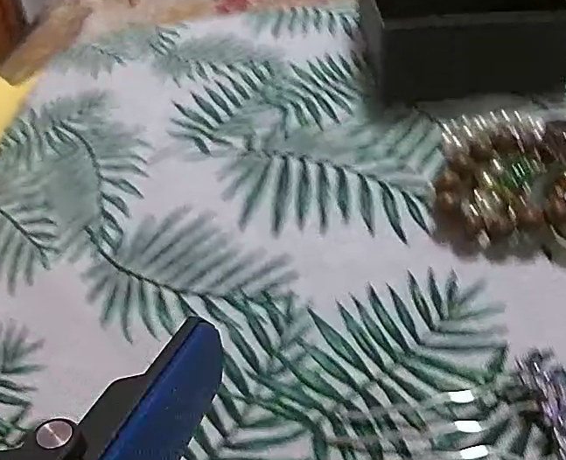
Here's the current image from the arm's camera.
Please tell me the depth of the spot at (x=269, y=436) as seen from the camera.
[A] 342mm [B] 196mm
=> B
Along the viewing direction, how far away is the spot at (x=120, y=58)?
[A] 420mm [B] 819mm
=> A
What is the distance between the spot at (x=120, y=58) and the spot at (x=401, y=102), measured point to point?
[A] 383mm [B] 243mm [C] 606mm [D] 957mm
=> B
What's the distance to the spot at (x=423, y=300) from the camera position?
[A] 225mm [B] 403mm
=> A
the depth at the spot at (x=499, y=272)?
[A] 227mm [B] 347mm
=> A
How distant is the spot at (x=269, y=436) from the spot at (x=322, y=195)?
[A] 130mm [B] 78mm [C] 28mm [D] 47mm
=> A
